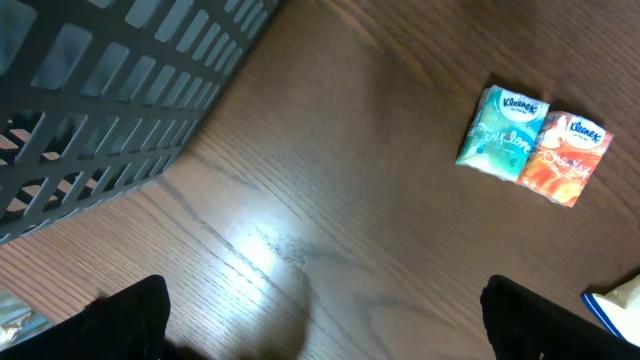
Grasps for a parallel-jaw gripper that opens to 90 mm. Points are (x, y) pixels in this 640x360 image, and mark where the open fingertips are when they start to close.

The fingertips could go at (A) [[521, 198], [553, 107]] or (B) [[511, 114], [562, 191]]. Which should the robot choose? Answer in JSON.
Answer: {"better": "A", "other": "too_narrow"}

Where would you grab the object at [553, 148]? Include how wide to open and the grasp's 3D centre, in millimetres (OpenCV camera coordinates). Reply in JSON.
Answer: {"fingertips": [[517, 194], [551, 107]], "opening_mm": 86, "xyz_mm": [200, -28, 304]}

